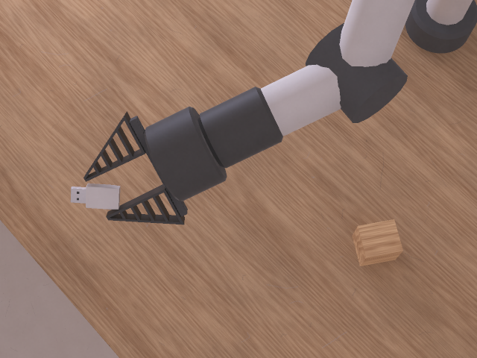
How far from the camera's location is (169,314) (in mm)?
638

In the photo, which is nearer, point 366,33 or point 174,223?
point 366,33

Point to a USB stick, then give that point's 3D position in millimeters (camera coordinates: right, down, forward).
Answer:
(97, 196), at (-110, 14, 546)

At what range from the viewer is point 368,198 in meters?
0.68

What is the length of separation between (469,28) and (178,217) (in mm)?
369

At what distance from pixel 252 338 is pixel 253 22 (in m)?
0.33

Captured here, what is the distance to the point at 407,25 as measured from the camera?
0.74m

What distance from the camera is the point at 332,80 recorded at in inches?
20.18

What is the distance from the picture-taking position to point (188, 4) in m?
0.76

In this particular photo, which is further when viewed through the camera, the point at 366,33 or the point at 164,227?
the point at 164,227

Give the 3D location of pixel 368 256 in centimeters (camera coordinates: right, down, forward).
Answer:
(11.6, 6.9, 62.5)

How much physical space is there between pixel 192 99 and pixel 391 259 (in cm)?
25.2

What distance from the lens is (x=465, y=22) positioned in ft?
2.33

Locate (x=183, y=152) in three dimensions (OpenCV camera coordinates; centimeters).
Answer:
(-4.0, -1.9, 51.2)

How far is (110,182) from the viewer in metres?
0.68

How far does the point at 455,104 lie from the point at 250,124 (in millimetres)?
294

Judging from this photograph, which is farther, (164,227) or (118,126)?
(164,227)

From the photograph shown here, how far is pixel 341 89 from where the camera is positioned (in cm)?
51.2
